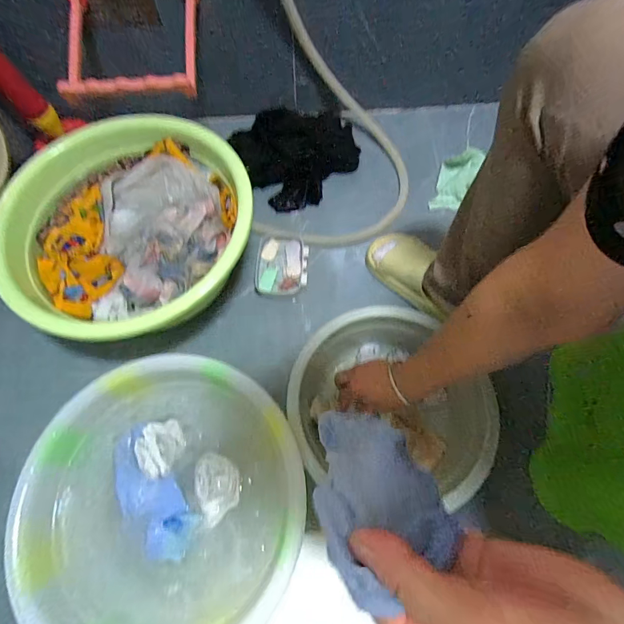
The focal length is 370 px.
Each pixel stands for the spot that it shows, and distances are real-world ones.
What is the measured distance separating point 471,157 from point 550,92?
0.47m

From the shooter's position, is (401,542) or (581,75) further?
(581,75)

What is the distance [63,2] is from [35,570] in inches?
34.20

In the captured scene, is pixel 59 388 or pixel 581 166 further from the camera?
pixel 59 388

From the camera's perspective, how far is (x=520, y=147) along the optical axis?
0.36m

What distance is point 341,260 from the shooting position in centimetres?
71.3

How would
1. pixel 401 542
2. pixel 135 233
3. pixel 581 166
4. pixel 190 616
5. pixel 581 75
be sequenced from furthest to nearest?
pixel 135 233
pixel 190 616
pixel 581 166
pixel 581 75
pixel 401 542

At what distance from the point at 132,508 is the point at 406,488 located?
0.45 metres

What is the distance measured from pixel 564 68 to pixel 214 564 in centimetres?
63.0

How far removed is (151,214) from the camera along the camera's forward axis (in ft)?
2.00

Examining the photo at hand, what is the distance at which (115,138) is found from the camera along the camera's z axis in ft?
2.02

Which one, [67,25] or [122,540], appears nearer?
[122,540]

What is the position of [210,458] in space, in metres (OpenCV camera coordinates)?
(-0.142, 0.203, 0.521)

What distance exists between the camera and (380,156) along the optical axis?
79.1 cm

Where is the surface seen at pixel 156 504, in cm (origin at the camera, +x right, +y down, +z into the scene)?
(-21.1, 25.9, 50.3)

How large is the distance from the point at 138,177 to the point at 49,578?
0.58 meters

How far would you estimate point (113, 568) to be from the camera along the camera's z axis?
1.560ft

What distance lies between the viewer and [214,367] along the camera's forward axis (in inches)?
21.11

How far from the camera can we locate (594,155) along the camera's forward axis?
32.0 centimetres

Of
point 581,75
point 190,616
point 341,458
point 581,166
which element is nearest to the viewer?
point 341,458

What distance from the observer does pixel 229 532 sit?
491 mm

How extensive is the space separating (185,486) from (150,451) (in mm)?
68

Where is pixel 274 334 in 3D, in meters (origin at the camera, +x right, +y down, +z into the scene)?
(-0.068, 0.039, 0.670)
